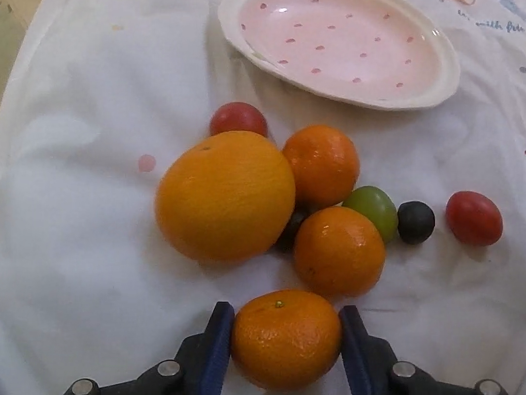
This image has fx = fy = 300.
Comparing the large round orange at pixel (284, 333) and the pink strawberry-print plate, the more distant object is the pink strawberry-print plate.
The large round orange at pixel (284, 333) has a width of 3.9 cm.
